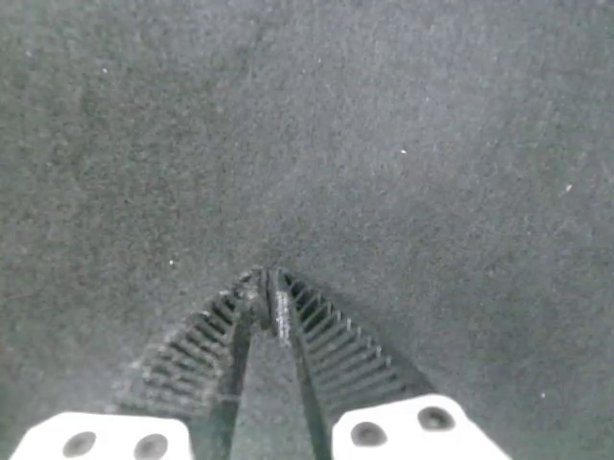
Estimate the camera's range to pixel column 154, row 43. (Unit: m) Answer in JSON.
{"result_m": 0.110}
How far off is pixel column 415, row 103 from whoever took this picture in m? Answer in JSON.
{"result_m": 0.116}
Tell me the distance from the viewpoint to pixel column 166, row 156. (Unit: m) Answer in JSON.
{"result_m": 0.116}
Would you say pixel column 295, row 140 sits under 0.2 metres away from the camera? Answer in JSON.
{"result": true}
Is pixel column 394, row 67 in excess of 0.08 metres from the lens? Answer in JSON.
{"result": true}
